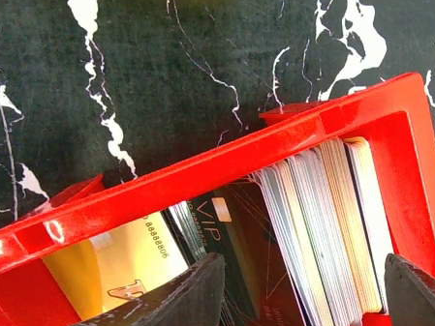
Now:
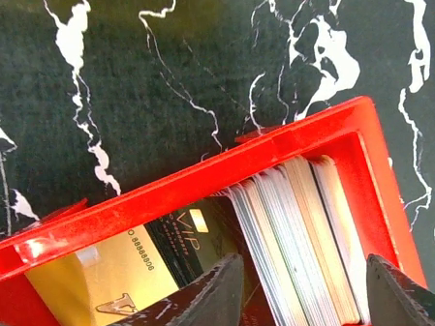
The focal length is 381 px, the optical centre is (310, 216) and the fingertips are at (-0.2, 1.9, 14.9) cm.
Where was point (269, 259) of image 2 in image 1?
[297, 248]
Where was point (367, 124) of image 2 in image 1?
[415, 103]
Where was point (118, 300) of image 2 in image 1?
[130, 286]
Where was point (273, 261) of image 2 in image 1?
[301, 250]
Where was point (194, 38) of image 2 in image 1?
[216, 5]
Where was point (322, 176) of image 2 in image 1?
[356, 160]
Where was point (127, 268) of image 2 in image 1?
[140, 254]
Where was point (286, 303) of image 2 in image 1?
[311, 292]
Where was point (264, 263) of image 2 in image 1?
[291, 252]
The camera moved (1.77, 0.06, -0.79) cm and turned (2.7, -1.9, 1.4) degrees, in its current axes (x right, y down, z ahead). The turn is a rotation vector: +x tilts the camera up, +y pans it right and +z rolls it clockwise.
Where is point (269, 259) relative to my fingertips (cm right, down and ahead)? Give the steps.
Match in image 1: (297, 248)
Lens distortion: small
With the camera's turn undone = (297, 248) rotated by (-2.7, 1.9, -1.4) degrees = (311, 266)
Shift in x = 311 - 269 = 42 px
Pixels from centre = 311 - 310 = 1 px
Depth = (focal length * move right - pixels from centre * move ahead) / shift = (381 * 1.77 - 1 * (-0.79)) / 42 = (674.37 - (-0.79)) / 42 = 675.16 / 42 = 16.1 cm
Right of the camera = (x - centre x) * depth / focal length = (269 - 310) * 16.1 / 381 = -1.7 cm
Down from the camera = (y - centre y) * depth / focal length = (259 - 216) * 16.1 / 381 = 1.8 cm
Offset = (right, down, depth) - fingertips = (-1.7, 1.8, 16.1) - (-0.2, 1.9, 14.9) = (-1.5, -0.1, 1.2) cm
Between the fingers? maybe
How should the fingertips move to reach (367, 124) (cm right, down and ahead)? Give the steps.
Match in image 1: (415, 103)
Lens distortion: small
With the camera's turn undone = (415, 103) rotated by (-2.7, 1.9, -1.4) degrees = (425, 119)
Shift in x = 425 - 367 = 58 px
Pixels from centre = 425 - 310 = 115 px
Depth = (focal length * move right - pixels from centre * move ahead) / shift = (381 * 1.77 - 115 * (-0.79)) / 58 = (674.37 - (-90.85)) / 58 = 765.22 / 58 = 13.2 cm
Right of the camera = (x - centre x) * depth / focal length = (367 - 310) * 13.2 / 381 = 2.0 cm
Down from the camera = (y - centre y) * depth / focal length = (124 - 216) * 13.2 / 381 = -3.2 cm
Offset = (right, down, depth) - fingertips = (2.0, -3.2, 13.2) - (-0.2, 1.9, 14.9) = (2.2, -5.1, -1.7) cm
Between the fingers? no
